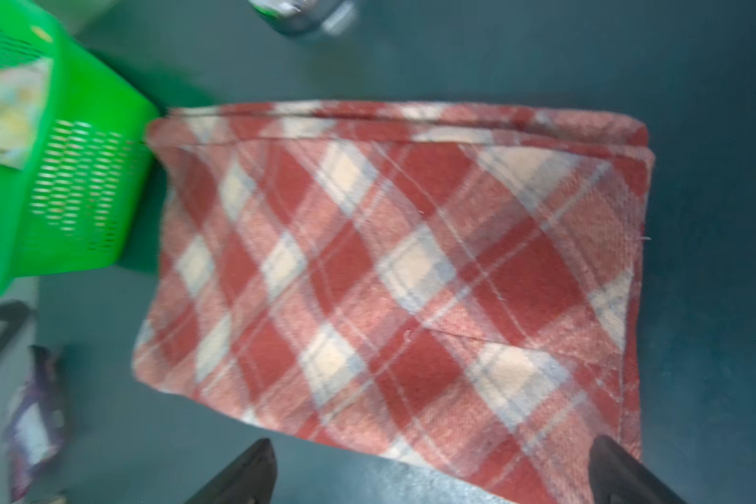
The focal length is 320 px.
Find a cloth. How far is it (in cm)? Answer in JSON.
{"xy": [394, 306], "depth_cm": 21.0}
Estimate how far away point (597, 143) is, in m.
0.17
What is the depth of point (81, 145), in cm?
31.3
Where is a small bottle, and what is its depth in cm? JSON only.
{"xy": [299, 18], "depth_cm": 28.0}
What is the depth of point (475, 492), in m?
0.20
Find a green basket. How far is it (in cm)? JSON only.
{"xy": [47, 215], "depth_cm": 31.9}
